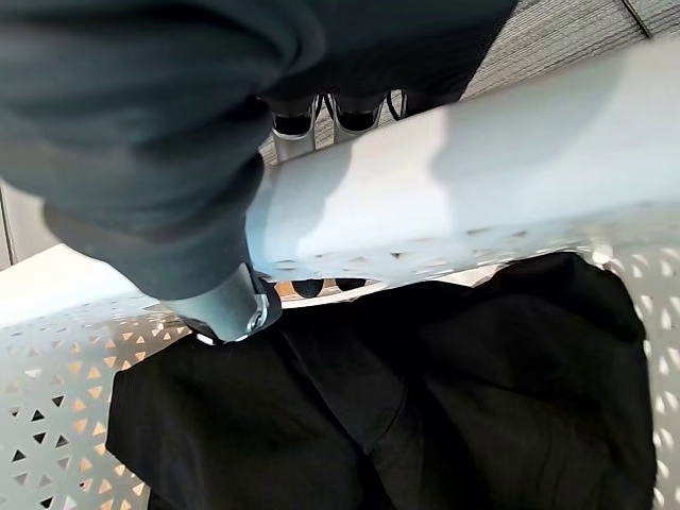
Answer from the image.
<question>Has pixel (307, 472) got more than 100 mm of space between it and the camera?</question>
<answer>yes</answer>
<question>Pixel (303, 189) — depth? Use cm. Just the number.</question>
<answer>8</answer>
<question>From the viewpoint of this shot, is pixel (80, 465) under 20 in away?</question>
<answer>yes</answer>
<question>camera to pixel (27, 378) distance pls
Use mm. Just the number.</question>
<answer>213</answer>
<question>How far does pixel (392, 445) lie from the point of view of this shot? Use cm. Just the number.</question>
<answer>17</answer>
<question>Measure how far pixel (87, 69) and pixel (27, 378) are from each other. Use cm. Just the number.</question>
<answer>26</answer>
